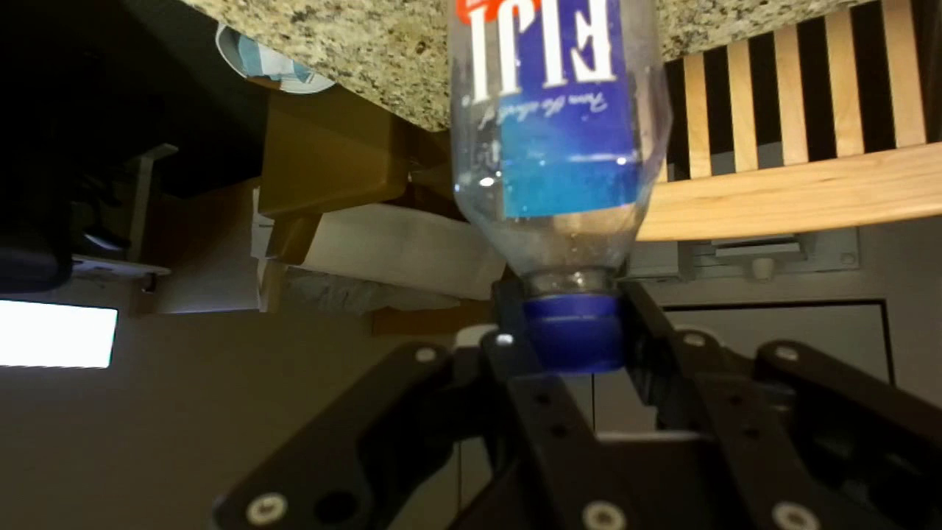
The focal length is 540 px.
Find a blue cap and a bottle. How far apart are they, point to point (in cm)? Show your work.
Blue cap: at (574, 322), depth ~ 15.4 cm
Bottle: at (561, 105), depth ~ 15.4 cm
Offset across the image ~ 6.2 cm
Depth offset = 15.4 - 15.4 = 0.0 cm
Distance = sqrt(offset across the image**2 + depth offset**2) = sqrt(6.2**2 + 0.0**2) = 6.2 cm
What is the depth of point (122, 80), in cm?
245.9
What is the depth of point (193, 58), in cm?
226.2
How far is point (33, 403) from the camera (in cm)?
271.0
